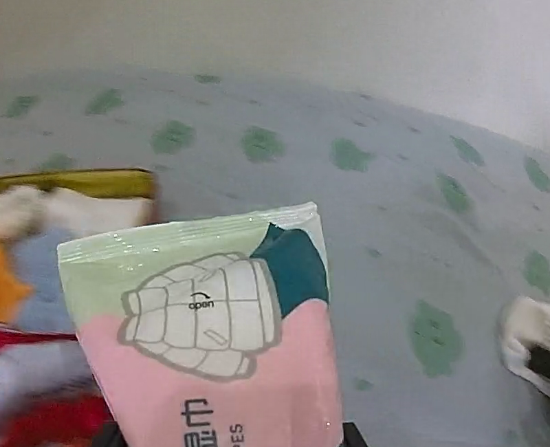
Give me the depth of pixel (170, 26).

Close to 518 mm.

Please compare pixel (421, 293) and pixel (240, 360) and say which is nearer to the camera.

Going with pixel (240, 360).

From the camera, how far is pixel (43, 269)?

Its depth is about 238 mm.

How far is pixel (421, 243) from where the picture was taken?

I'd estimate 363 mm.

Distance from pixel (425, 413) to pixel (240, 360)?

I get 201 mm.

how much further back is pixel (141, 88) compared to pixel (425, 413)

My estimate is 284 mm.

